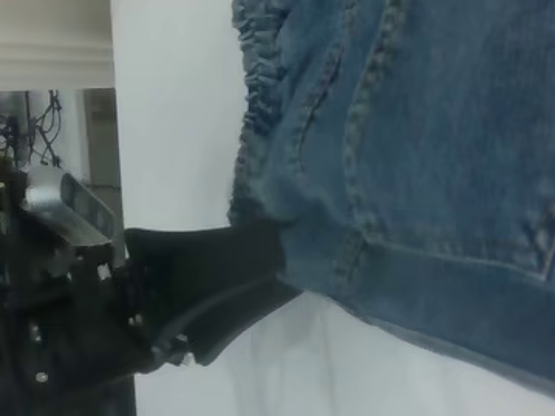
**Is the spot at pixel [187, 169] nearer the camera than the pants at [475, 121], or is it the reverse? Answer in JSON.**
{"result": "pants at [475, 121]"}

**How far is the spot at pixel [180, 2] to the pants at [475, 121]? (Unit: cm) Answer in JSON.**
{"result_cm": 40.6}

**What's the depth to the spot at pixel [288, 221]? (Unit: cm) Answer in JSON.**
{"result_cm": 45.1}

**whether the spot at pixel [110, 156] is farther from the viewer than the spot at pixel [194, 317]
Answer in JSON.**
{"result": true}

